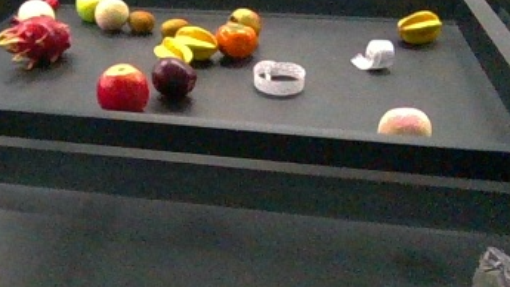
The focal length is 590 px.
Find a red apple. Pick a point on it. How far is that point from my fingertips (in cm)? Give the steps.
Where the fingertips would meet: at (219, 262), depth ≈ 10.0 cm
Red apple: at (121, 85), depth ≈ 101.2 cm
Forward = object depth − fingertip depth = 101.2 − 10.0 = 91.2 cm
Right of the fingertips ≈ -9.6 cm
Down from the fingertips ≈ -10.0 cm
Distance = √(forward² + right² + down²) = √(91.2² + (-9.6)² + (-10.0)²) = 92.2 cm
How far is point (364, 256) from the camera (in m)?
0.735
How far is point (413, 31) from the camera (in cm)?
129.1
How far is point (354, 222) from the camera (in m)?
0.789
